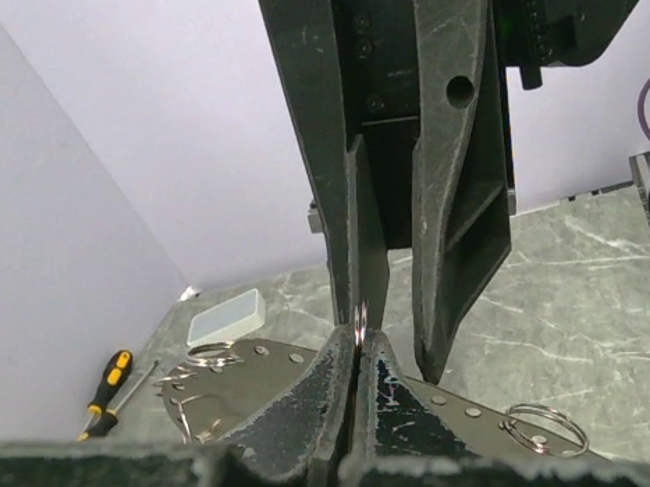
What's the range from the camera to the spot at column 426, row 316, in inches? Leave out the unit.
6.1
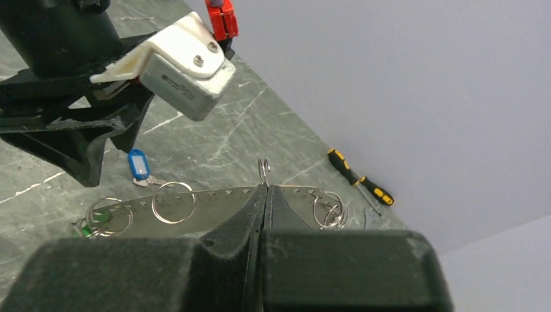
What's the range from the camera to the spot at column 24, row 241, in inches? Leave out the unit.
10.6
